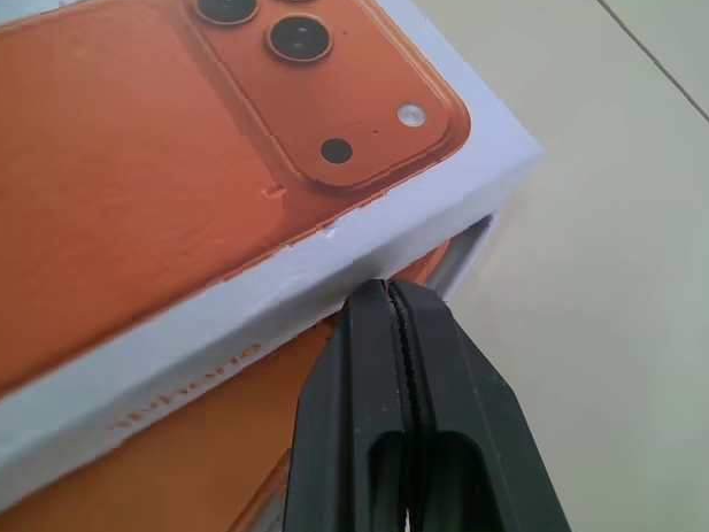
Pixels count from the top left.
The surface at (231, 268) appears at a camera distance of 8.4 centimetres.
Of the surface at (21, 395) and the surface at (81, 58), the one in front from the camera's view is the surface at (21, 395).
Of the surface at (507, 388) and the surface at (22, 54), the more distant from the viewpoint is the surface at (22, 54).
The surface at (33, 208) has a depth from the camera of 8.3 centimetres.
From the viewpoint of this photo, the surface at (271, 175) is 9.2 centimetres away.
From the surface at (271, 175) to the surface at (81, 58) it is 4.9 centimetres.
